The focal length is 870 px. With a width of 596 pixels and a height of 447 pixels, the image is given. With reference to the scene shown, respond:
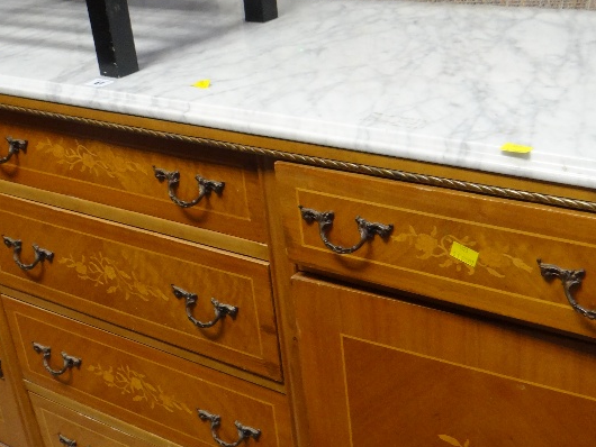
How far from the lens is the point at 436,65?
100 centimetres

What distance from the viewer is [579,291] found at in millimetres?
743

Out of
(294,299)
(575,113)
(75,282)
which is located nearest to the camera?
(575,113)

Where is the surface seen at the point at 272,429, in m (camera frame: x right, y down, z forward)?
(-0.03, 0.27, 1.12)

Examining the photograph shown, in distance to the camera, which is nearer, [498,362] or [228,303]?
[498,362]

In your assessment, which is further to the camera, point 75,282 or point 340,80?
point 75,282

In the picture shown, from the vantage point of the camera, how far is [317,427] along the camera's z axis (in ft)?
3.39

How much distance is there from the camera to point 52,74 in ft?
3.68

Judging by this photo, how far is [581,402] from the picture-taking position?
800 millimetres

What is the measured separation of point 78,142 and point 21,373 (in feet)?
1.67

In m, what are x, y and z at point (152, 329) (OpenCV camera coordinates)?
(-0.20, 0.14, 1.18)

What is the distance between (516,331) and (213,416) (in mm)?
507

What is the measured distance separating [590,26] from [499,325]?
0.48m

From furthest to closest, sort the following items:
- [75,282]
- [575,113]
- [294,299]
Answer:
[75,282], [294,299], [575,113]

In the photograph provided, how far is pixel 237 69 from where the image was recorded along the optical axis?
1.07 metres

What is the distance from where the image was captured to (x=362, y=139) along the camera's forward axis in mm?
822

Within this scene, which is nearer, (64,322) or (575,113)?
(575,113)

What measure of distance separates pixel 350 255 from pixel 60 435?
30.8 inches

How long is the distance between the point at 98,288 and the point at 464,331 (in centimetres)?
58

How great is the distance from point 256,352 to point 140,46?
47cm

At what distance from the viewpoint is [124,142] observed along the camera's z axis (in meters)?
1.07

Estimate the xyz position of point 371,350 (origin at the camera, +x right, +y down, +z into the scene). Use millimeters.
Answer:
(80, 138, 930)

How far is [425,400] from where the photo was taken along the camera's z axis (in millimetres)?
911
